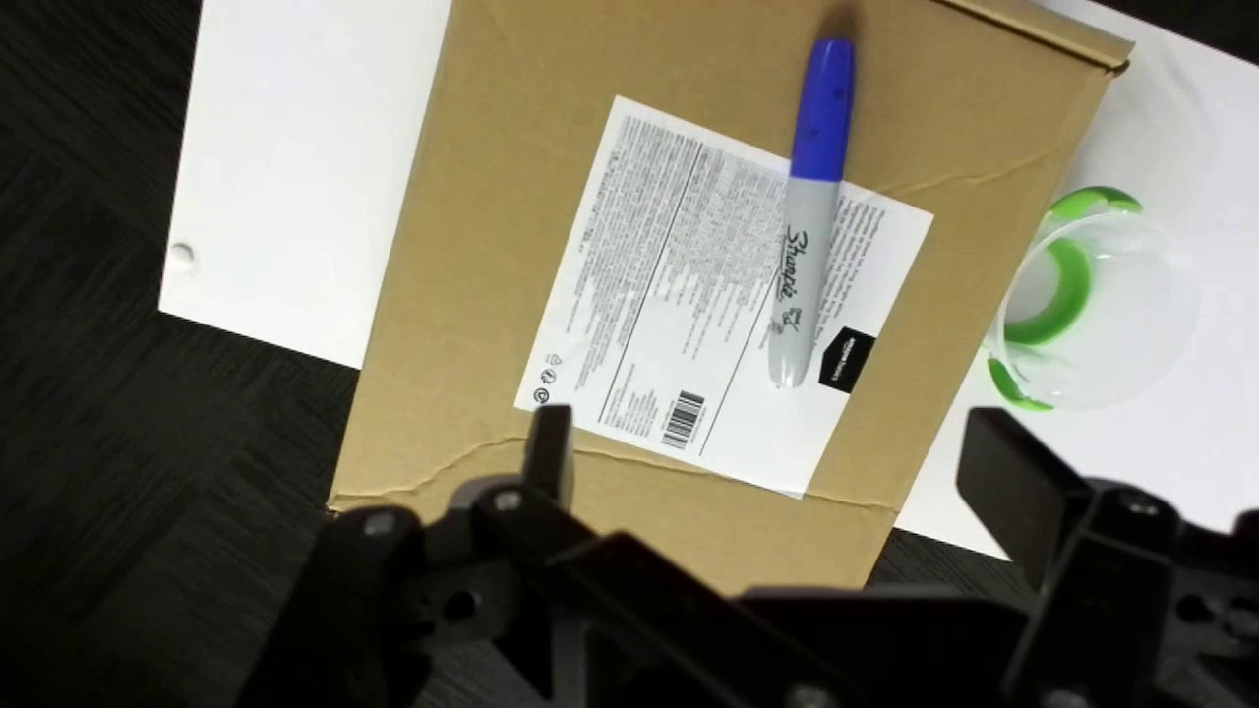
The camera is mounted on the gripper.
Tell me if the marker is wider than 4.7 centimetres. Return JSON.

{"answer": false}

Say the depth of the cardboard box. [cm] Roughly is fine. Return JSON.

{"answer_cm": 30}

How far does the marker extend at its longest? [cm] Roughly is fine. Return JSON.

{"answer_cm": 14}

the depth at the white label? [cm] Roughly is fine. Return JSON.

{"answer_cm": 31}

